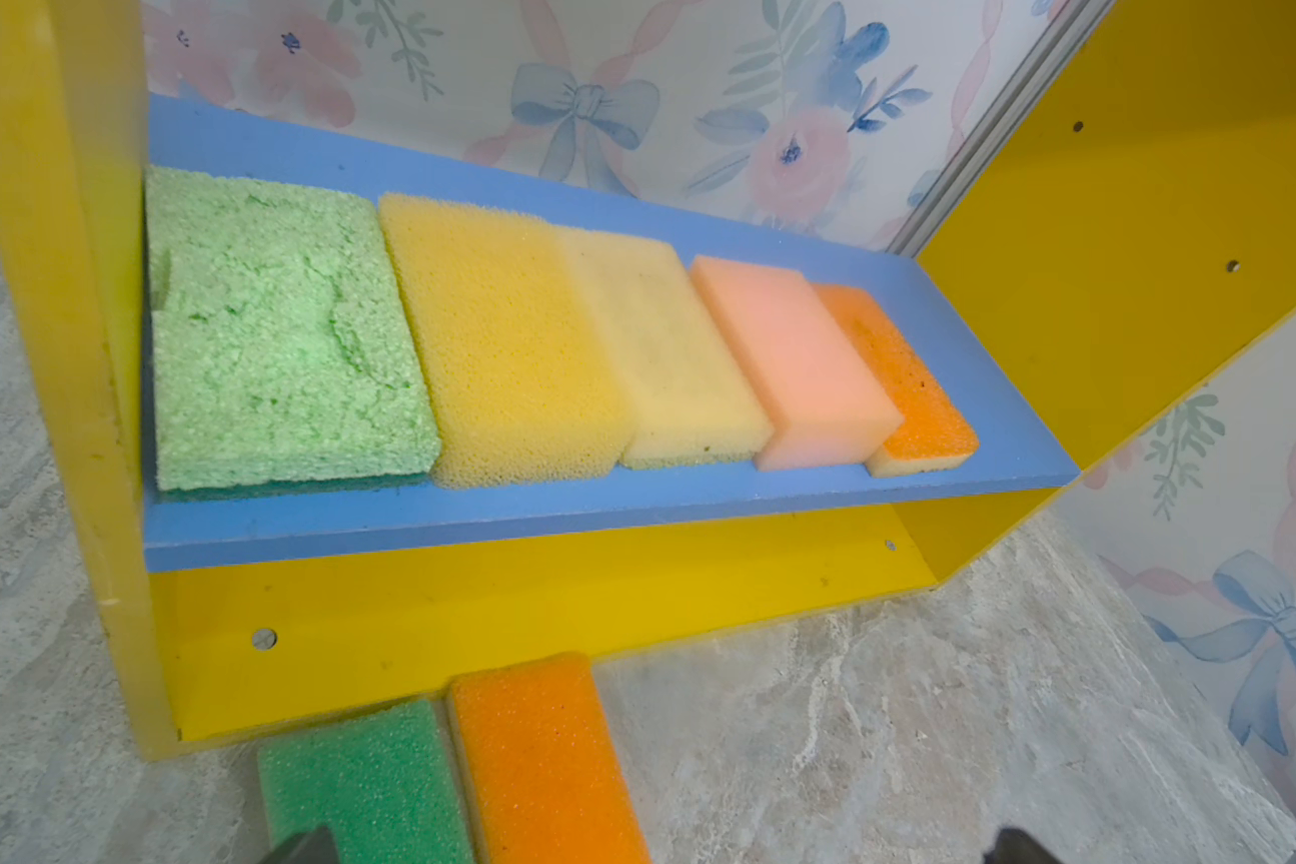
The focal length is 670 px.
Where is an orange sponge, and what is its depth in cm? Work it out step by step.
Location: (545, 801)
Endpoints: (473, 834), (626, 787)
Size in pixels = √((626 − 473)² + (834 − 787)²) = 160 px
Physical size ≈ 7.1 cm
Distance = focal length × physical size / size in pixels = 670 × 7.1 / 160 = 29.7 cm
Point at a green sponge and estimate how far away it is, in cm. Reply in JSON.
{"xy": [390, 863], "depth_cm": 26.2}
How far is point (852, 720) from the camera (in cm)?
42.3
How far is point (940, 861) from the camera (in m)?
0.390
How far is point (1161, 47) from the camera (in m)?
0.390
